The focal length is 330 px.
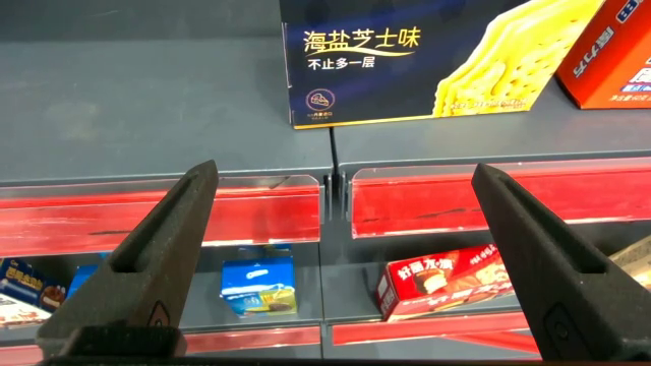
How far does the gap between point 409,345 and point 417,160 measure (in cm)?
41.0

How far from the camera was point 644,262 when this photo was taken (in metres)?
0.44

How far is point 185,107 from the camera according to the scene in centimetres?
22.4

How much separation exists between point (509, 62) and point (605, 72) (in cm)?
6.7

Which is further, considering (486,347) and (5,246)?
(486,347)

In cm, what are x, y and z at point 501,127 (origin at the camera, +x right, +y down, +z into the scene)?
(11.3, -3.6, 20.9)

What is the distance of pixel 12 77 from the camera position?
0.24 m

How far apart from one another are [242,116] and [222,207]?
65 millimetres

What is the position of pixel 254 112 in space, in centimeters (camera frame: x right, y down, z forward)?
(-4.6, -4.8, 22.1)

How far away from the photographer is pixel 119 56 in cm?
25.7

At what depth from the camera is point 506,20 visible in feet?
0.53

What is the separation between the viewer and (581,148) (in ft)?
0.65

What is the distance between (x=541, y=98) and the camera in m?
0.22

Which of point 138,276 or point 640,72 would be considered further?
point 640,72

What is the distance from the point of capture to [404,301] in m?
0.43

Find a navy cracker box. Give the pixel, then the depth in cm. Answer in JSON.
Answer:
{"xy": [438, 61], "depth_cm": 17.8}

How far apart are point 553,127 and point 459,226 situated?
0.290 ft

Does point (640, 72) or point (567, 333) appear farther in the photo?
point (640, 72)
